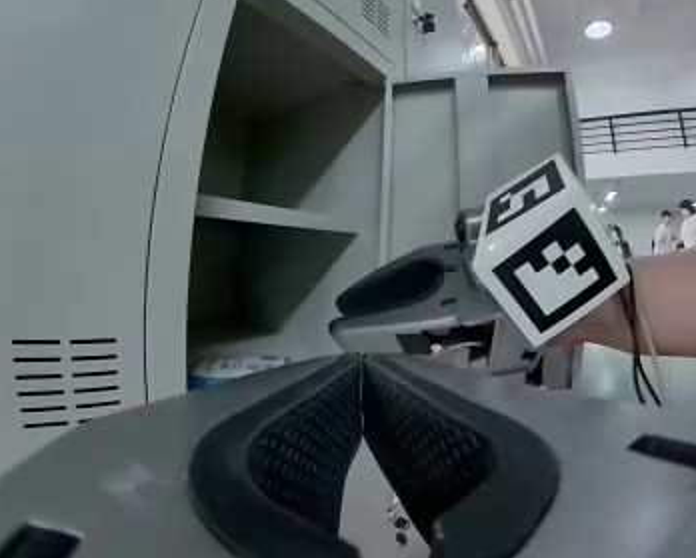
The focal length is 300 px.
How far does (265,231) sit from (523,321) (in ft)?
1.738

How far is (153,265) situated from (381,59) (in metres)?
0.387

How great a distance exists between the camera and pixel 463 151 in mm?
342

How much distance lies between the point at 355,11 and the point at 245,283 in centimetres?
55.6

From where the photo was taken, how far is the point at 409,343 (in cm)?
20.8

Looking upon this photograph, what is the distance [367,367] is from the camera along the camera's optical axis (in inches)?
4.20

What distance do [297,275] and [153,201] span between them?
360mm

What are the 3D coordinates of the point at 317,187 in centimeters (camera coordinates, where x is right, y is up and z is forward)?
(-5.4, 15.6, 49.7)

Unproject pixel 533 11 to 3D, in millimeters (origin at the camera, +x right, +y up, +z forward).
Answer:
(3379, 4563, 3469)

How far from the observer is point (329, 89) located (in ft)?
1.402

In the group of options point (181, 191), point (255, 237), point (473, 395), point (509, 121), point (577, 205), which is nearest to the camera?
point (473, 395)

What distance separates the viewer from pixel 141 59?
0.480 ft

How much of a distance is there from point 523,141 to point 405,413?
374 millimetres

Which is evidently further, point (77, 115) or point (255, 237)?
point (255, 237)

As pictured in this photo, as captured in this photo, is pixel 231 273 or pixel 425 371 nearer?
pixel 425 371

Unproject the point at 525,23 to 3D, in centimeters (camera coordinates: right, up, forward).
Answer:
(327.4, 442.9, 367.9)

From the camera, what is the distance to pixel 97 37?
120 millimetres

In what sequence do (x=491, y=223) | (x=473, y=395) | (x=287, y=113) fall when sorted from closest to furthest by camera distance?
(x=473, y=395) < (x=491, y=223) < (x=287, y=113)

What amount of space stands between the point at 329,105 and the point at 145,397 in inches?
19.23

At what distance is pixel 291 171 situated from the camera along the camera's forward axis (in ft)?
1.776

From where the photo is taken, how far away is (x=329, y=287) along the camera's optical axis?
1.599 ft

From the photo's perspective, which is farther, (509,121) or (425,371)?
(509,121)

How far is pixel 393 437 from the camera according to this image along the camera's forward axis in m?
0.095
